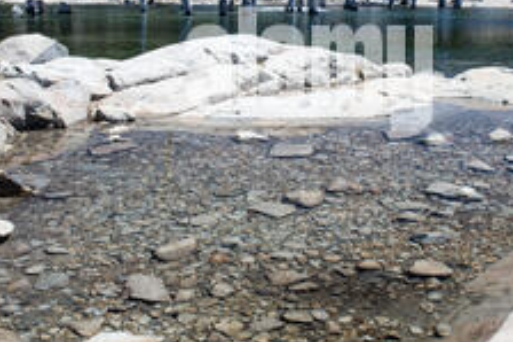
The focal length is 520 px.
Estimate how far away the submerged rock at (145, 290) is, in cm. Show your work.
Edges: (125, 287), (168, 291)
Real span ≈ 35.9 cm
Span in the image = √((168 − 125)² + (291 − 287)²) = 43 px
Distance from the camera = focal length × real span ÷ span in the image = 520 × 35.9 ÷ 43 = 434.1 cm
